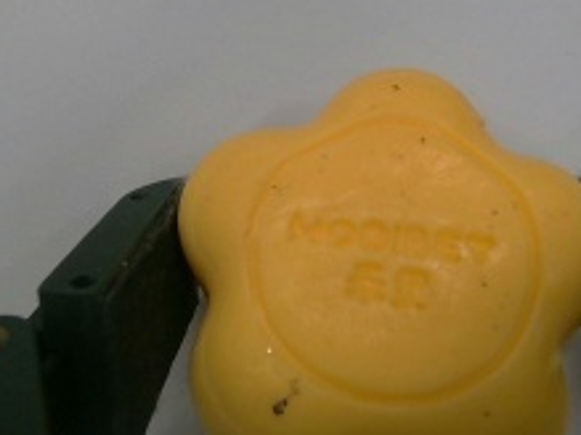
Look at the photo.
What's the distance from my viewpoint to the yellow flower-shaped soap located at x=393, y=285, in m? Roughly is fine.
Looks like 0.06 m.
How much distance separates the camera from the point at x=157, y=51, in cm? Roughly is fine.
The point at x=157, y=51 sits about 13 cm away.
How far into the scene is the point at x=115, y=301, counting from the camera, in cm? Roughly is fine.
That's 7 cm.
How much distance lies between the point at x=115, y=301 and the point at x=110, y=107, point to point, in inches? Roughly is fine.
The distance is about 3 in.
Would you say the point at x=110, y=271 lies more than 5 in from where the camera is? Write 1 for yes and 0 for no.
0
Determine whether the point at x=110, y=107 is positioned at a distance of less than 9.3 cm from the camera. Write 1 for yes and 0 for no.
0
